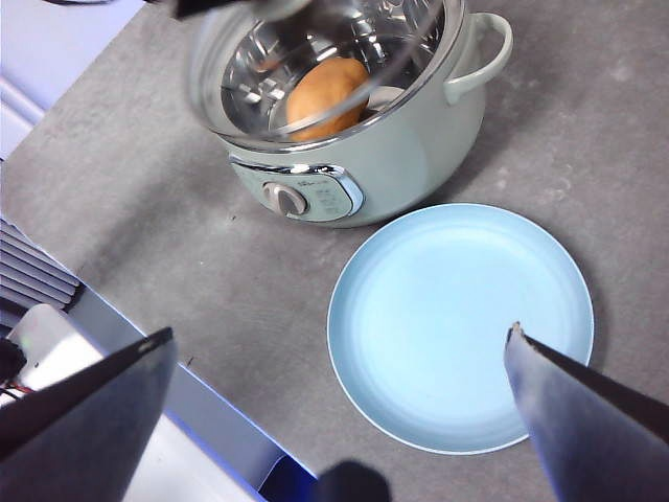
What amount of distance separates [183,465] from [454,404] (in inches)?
9.47

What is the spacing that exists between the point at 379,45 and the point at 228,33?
0.492ft

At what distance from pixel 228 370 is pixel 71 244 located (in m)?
0.308

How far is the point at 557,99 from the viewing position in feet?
1.463

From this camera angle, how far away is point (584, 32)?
0.470 meters

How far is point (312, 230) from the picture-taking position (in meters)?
0.478

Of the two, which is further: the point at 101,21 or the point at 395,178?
the point at 101,21

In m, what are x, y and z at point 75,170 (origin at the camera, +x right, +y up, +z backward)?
(-0.375, 0.110, -0.665)

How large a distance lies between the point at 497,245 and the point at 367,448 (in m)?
0.194

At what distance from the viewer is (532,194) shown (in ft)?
1.354

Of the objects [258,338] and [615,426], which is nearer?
[615,426]

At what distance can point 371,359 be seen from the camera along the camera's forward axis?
0.390 m

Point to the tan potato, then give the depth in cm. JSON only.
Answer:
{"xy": [326, 96], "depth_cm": 40.7}

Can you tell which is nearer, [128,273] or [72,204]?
[128,273]

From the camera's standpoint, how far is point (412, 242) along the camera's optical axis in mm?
420

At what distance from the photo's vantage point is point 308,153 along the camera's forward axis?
34.9cm

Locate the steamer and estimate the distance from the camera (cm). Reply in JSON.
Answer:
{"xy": [408, 146], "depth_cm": 36.3}

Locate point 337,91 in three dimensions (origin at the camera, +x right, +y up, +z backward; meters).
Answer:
(-0.005, 0.137, -0.408)

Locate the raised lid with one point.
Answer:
[280,8]

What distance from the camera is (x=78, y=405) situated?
0.087m
